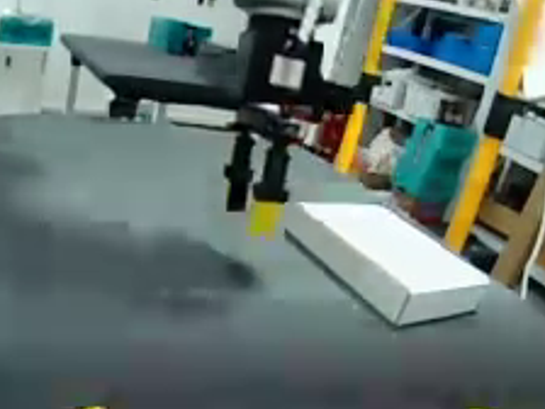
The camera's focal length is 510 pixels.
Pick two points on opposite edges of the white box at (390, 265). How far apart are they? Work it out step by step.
Real span ≈ 22.8 cm
Endpoints: (302, 202), (458, 313)
Span in the image = sqrt((458 - 302)^2 + (313 - 202)^2) = 191 px
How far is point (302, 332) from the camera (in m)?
0.443
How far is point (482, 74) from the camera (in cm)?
293.1
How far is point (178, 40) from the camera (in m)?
2.285
